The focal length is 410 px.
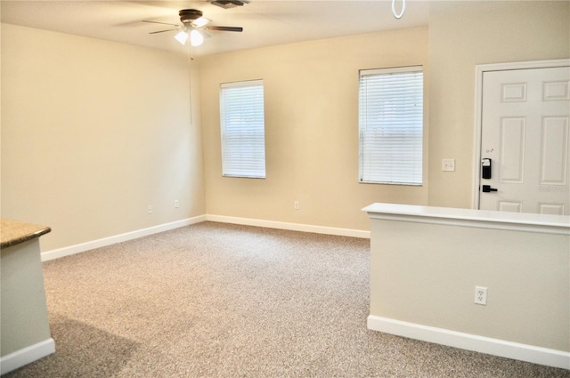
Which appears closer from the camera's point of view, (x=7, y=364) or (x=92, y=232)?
(x=7, y=364)

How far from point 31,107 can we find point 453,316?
4646mm

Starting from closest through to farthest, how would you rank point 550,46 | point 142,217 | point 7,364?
point 7,364 < point 550,46 < point 142,217

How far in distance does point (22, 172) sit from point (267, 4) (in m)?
3.18

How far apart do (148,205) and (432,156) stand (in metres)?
3.90

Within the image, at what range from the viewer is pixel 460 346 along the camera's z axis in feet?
8.72

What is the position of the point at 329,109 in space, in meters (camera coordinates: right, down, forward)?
(0.61, -1.07, 5.55)

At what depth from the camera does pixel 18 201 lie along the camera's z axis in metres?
4.45

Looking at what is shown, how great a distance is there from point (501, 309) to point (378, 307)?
79 centimetres

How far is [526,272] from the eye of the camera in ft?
8.03

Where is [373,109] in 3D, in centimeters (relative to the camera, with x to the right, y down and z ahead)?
(114, -102, 527)

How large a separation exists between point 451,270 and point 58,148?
441 centimetres

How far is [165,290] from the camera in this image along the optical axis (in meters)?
3.78

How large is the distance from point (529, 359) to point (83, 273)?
4.01 metres

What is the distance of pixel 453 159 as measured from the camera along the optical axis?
13.2ft

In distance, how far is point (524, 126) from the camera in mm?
3730

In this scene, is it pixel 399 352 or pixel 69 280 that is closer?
pixel 399 352

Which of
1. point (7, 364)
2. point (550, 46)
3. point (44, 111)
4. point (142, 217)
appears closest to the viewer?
point (7, 364)

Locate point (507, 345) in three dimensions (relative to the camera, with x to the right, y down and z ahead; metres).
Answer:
(1.38, 0.97, 2.54)

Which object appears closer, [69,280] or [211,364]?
[211,364]

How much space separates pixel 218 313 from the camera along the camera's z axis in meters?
3.27

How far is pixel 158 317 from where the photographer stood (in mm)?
3223

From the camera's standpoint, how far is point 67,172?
489 centimetres
